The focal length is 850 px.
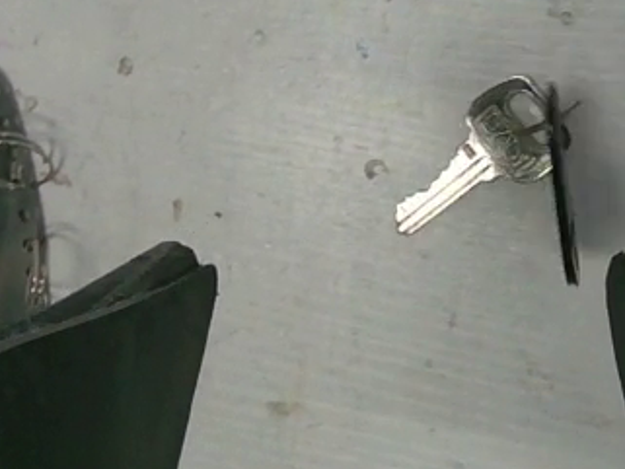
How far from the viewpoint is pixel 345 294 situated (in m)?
0.237

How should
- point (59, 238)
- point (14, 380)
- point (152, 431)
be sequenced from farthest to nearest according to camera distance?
point (59, 238)
point (152, 431)
point (14, 380)

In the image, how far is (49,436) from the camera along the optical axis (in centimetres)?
9.3

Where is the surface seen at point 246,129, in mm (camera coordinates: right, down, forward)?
(-17, -29, 233)

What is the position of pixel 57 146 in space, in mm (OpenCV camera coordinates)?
(-75, -27, 261)

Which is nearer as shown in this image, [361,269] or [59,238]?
[361,269]

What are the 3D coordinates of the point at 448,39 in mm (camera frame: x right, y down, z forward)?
(33, -47, 201)

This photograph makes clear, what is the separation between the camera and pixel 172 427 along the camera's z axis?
0.443 ft

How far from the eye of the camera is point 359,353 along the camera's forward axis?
24.1 cm

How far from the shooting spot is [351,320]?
0.782 ft

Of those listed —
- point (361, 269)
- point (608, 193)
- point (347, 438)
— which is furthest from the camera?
point (347, 438)

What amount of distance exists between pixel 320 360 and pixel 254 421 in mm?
32

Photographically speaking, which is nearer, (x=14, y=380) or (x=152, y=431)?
(x=14, y=380)

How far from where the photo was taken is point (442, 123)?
20.9 cm

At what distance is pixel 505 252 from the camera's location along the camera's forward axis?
0.699 feet

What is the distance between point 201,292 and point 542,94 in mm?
96

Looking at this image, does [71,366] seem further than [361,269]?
No

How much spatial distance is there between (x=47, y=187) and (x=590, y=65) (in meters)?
0.166

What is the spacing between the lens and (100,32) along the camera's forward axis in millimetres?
242

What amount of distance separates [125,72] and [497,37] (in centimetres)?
10.7

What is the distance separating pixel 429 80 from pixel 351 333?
0.076 meters

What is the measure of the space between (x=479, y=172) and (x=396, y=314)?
0.156 feet

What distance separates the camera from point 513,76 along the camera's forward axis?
197 mm
